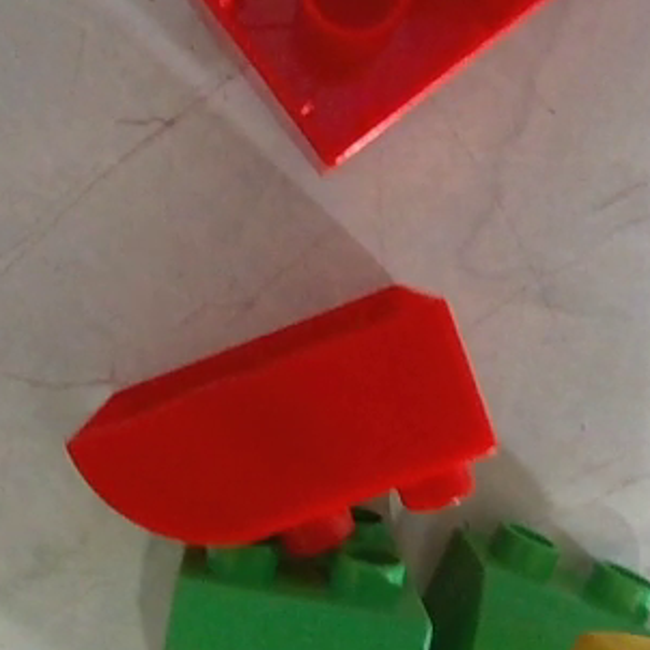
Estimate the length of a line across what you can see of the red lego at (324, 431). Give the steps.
Physical span ≈ 4.4 cm
Endpoints: (120, 511), (472, 375)
Span in pixels = sqrt((472 - 120)^2 + (511 - 375)^2) = 377 px
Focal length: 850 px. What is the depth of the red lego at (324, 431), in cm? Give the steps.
Distance from the camera = focal length * physical span / span in pixels = 850 * 4.4 / 377 = 9.9 cm
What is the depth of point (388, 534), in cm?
11.2
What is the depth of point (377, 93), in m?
0.102
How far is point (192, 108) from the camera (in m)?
0.124
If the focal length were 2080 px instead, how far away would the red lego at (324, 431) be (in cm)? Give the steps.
Distance from the camera = focal length * physical span / span in pixels = 2080 * 4.4 / 377 = 24.3 cm
